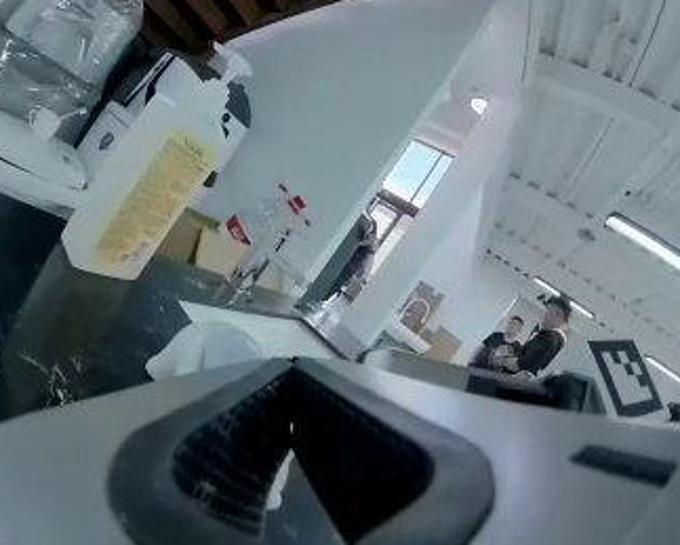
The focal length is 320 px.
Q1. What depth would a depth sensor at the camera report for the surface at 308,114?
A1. 57.3 in

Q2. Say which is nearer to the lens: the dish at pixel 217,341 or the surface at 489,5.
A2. The dish at pixel 217,341

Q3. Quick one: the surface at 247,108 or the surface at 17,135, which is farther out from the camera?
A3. The surface at 247,108

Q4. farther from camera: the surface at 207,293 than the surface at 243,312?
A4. Nope

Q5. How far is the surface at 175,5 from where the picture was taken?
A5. 58.2 in

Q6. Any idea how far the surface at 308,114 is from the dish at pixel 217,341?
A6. 58.0 in

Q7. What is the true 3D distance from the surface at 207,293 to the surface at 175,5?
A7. 88.0 in

